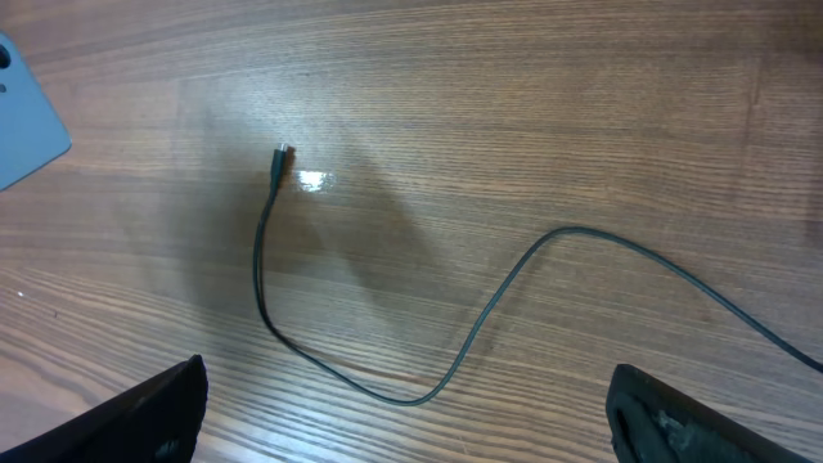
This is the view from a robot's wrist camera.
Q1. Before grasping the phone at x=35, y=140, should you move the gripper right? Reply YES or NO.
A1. NO

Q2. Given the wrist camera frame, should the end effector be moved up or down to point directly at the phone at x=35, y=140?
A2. up

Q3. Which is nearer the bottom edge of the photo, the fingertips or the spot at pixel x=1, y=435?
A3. the spot at pixel x=1, y=435

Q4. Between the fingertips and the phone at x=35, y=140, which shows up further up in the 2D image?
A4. the phone at x=35, y=140

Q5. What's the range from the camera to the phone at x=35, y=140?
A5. 23.2 cm

